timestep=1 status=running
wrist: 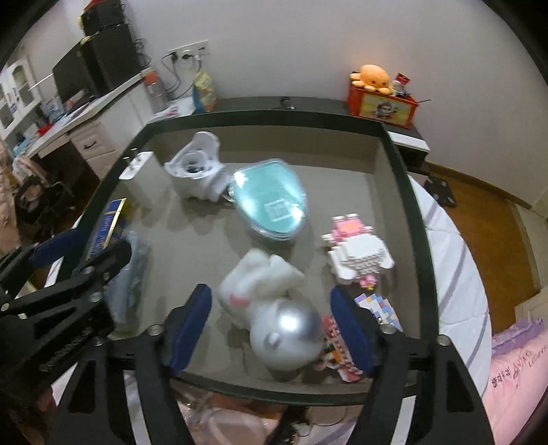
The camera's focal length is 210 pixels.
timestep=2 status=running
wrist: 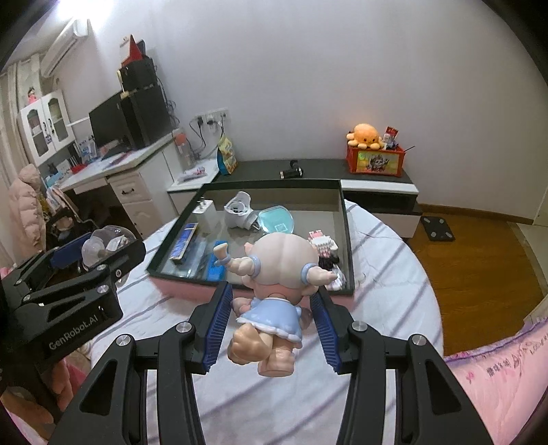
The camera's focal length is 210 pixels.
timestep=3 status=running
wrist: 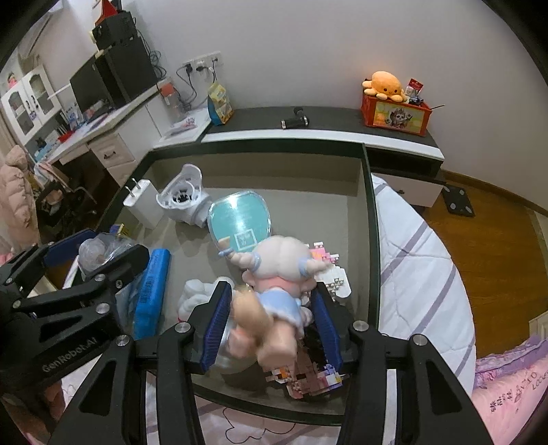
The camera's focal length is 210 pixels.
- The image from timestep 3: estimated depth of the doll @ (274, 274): 4 inches
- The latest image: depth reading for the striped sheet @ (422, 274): 6 inches
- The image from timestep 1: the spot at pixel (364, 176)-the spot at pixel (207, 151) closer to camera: the spot at pixel (207, 151)
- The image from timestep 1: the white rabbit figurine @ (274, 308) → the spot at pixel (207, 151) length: 6 inches
